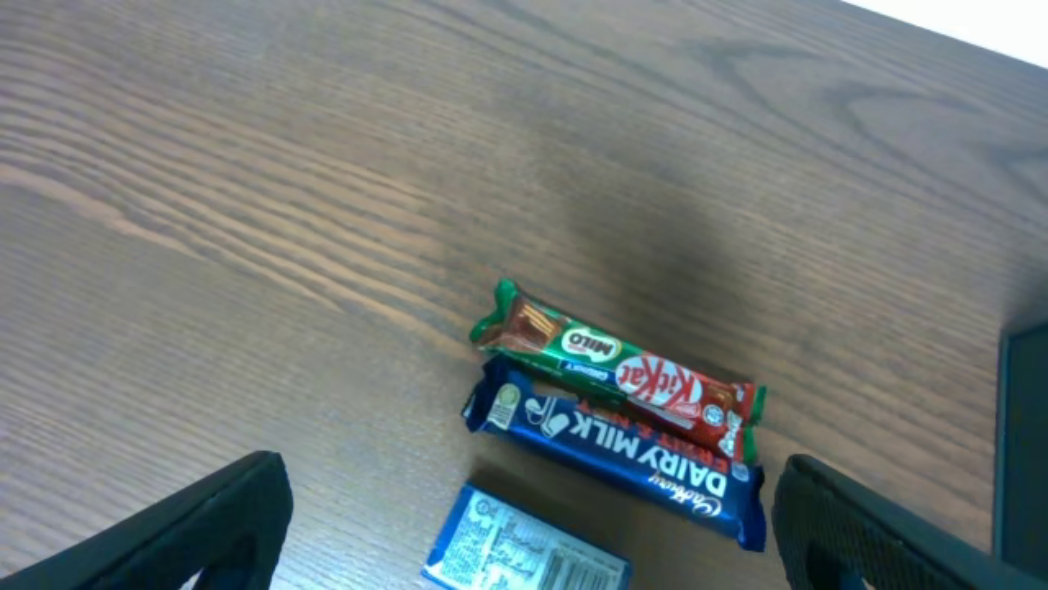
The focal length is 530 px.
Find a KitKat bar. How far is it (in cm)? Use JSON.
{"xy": [624, 377], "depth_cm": 24.2}
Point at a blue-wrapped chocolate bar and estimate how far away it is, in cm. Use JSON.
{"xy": [642, 459], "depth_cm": 23.3}
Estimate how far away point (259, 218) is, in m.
0.275
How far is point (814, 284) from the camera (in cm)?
29.6
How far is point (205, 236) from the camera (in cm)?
26.8
